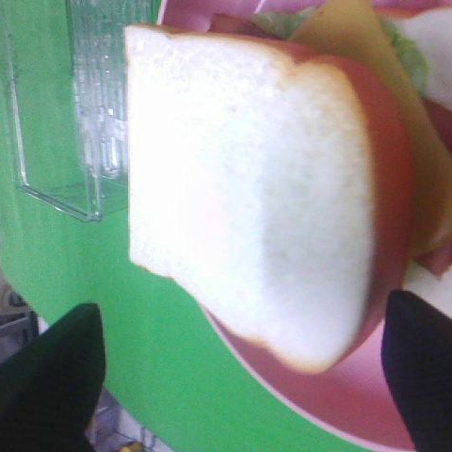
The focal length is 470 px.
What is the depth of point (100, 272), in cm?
40.0
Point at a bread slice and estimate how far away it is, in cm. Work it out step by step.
Position in the image: (252, 185)
Endpoints: (261, 40), (266, 346)
Apparent size = sqrt((266 - 261)**2 + (346 - 40)**2) = 306 px
Physical size ~ 9.8 cm
Depth = focal length * physical size / apparent size = 470 * 9.8 / 306 = 15.1 cm
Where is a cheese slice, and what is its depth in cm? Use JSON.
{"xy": [345, 27], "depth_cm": 14.2}
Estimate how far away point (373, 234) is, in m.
0.12
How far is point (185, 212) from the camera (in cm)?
17.3
